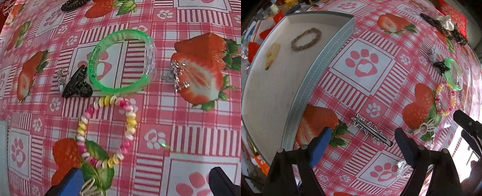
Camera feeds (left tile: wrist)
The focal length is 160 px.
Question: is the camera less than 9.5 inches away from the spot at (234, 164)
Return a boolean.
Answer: true

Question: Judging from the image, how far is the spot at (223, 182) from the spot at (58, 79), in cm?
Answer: 21 centimeters

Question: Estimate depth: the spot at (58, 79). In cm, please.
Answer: 20 centimeters

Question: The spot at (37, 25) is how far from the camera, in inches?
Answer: 11 inches

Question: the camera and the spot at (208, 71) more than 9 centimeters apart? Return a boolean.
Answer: true

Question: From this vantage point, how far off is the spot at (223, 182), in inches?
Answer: 3 inches

